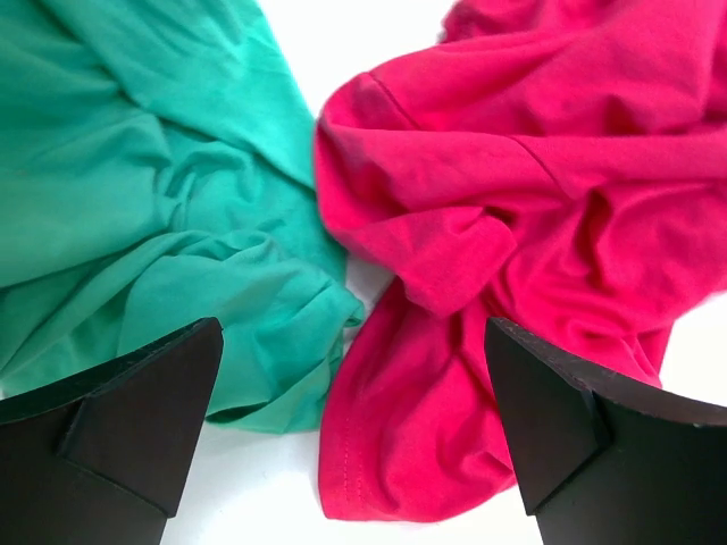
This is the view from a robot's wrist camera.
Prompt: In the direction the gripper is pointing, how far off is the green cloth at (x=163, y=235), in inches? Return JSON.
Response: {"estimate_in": 2.6}

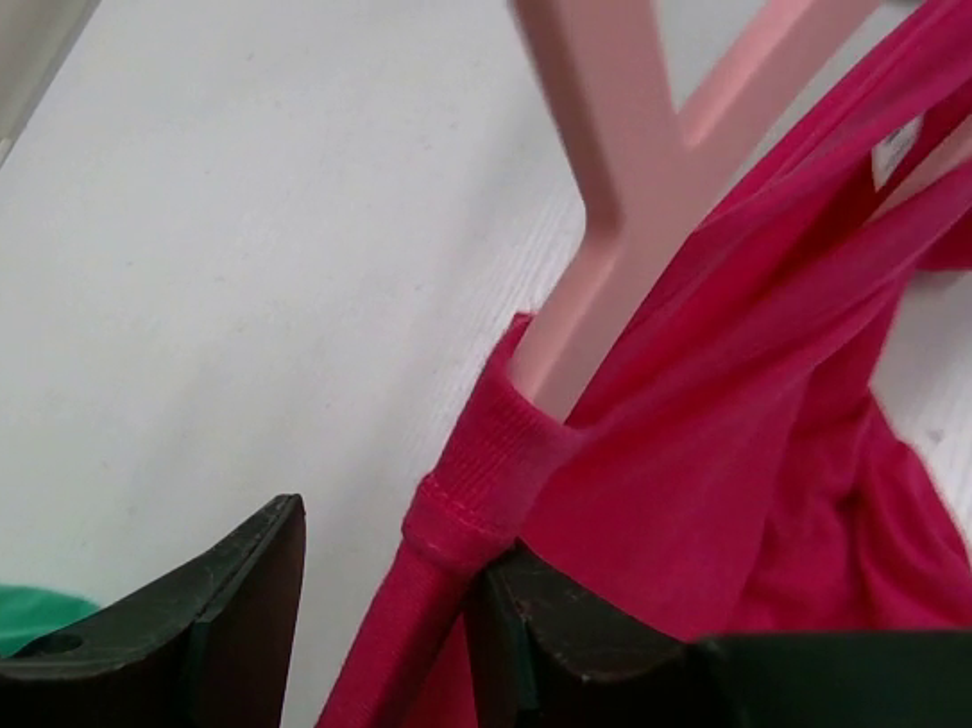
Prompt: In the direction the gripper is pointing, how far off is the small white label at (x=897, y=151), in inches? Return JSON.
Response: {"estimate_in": 3.9}

